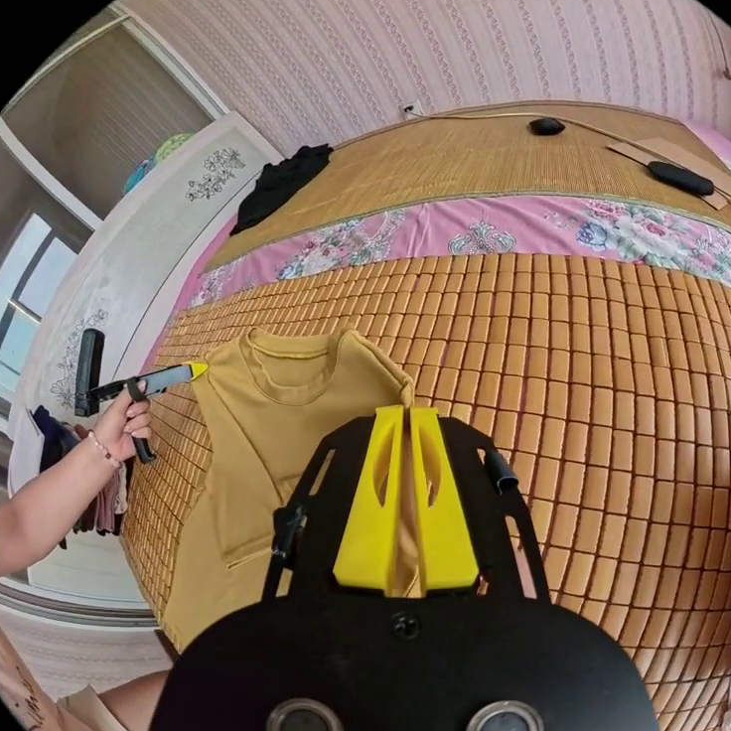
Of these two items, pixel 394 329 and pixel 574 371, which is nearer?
pixel 574 371

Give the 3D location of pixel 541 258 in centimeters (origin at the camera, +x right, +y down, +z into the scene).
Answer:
(22.2, -14.8, 30.5)

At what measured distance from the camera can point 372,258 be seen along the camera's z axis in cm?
47.2

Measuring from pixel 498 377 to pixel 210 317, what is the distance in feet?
2.553

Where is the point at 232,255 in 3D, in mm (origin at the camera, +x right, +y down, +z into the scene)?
(-492, -410, 950)

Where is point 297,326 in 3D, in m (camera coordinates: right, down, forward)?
(-0.119, -0.069, 0.483)

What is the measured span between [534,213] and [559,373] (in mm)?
289

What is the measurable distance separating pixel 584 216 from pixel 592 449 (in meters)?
0.352

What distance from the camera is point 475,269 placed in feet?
1.145

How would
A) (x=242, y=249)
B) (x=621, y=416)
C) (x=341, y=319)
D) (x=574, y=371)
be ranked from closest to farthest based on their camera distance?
(x=621, y=416), (x=574, y=371), (x=341, y=319), (x=242, y=249)

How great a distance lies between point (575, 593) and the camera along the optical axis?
0.423 feet

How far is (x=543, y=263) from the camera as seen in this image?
0.300 meters

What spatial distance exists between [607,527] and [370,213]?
2.175ft

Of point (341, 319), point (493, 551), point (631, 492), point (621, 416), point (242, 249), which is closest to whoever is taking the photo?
point (493, 551)

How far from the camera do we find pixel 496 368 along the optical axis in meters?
0.265

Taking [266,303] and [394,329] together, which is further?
[266,303]

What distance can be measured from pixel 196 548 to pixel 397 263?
56.8cm

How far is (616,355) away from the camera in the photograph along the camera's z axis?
0.675 feet

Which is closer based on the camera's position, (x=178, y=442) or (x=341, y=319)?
(x=341, y=319)

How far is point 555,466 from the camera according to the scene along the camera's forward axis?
19.2 cm

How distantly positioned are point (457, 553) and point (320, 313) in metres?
0.444

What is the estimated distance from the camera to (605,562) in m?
0.129

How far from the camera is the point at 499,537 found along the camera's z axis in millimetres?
55
